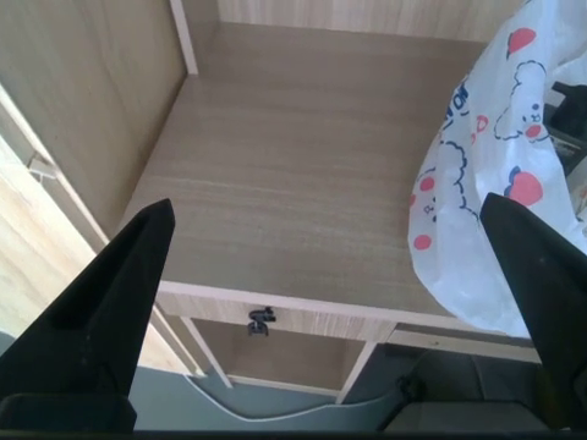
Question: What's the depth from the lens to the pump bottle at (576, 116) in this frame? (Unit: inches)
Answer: About 15.5in.

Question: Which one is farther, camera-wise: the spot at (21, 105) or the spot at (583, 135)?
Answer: The spot at (583, 135).

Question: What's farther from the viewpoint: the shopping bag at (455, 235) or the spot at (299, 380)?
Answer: The spot at (299, 380).

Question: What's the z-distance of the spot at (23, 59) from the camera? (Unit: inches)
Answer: About 12.7in.

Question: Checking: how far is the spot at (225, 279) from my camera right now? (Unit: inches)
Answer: About 16.3in.

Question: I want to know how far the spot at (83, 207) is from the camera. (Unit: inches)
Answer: About 16.8in.

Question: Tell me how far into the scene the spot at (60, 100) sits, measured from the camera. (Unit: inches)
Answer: About 14.5in.

